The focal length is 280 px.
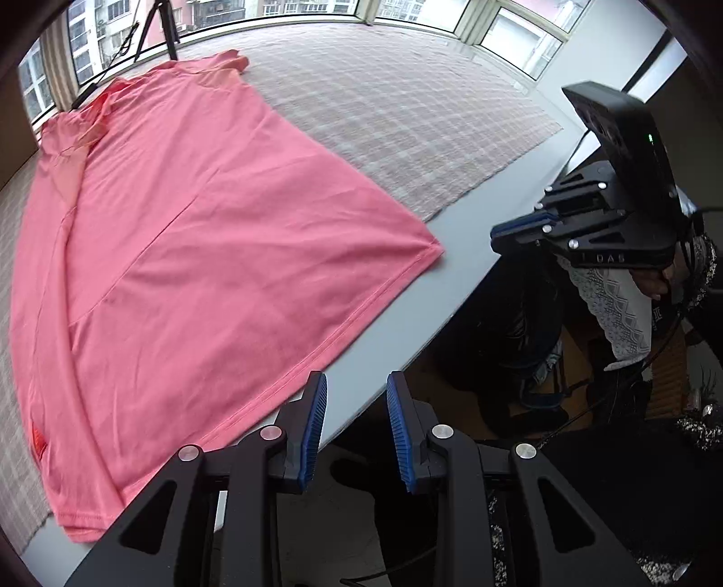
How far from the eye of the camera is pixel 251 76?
280 millimetres

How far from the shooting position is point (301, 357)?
0.171 metres

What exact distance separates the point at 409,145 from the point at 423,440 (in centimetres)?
29.7

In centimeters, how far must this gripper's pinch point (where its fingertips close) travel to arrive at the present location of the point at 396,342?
6.7

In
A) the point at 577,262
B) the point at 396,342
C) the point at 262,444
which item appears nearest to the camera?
the point at 262,444

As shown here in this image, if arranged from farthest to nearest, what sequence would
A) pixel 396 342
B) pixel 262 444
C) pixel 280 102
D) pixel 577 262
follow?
pixel 280 102
pixel 396 342
pixel 577 262
pixel 262 444

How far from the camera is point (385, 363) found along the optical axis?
18.5 cm

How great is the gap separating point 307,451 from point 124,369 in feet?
0.522

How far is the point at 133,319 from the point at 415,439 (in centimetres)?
19.4

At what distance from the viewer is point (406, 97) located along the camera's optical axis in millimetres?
322

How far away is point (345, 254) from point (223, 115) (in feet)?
0.725

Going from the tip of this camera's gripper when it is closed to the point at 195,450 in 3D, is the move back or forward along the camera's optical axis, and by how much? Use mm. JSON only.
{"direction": "back", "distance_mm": 66}

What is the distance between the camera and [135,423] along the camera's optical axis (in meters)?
0.128

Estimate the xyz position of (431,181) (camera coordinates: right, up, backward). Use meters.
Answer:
(0.076, 0.123, -0.257)

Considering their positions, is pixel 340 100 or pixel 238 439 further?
pixel 340 100

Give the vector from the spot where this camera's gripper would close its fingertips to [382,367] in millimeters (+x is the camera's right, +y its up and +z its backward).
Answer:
(18, -9, -53)

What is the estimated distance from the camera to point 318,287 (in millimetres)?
190

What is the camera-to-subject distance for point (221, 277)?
177mm

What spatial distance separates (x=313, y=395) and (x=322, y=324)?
86 millimetres

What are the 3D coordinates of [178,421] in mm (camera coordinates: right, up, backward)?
(-114, -76, -139)

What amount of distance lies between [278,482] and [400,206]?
0.222m

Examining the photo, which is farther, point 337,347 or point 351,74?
point 351,74

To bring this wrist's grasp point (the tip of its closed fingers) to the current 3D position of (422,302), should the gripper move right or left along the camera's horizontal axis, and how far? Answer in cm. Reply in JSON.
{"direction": "right", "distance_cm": 4.9}

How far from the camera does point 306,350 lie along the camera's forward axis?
0.174 m

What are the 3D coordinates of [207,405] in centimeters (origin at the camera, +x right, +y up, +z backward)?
(-9.3, -6.5, -14.8)

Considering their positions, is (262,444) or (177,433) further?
(177,433)

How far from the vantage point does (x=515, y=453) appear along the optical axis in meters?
0.063
